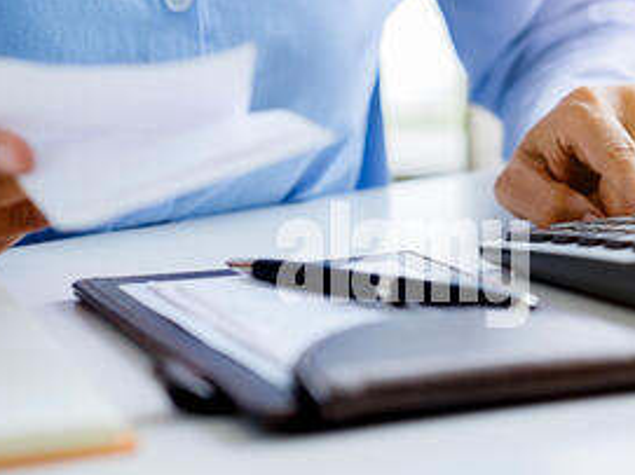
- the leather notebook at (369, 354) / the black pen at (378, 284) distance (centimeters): 12.9
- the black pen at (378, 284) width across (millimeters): 13
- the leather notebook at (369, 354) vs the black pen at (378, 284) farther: black pen
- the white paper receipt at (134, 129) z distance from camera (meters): 0.615
